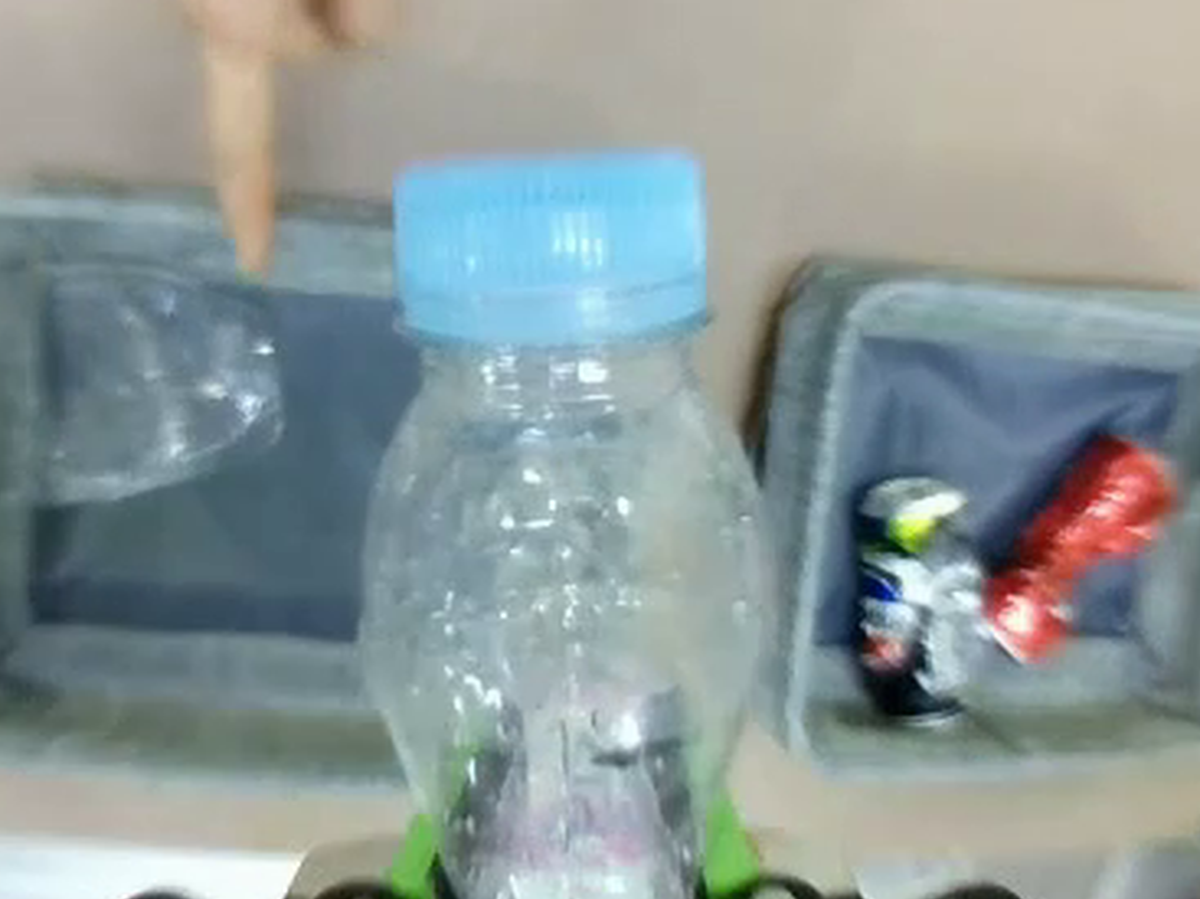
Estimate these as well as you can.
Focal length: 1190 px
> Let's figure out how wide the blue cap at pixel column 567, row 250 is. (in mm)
Roughly 17mm.
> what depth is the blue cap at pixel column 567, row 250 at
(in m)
Roughly 0.10m.
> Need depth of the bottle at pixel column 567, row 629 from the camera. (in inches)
Roughly 4in.
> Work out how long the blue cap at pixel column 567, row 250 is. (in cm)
Roughly 3cm.
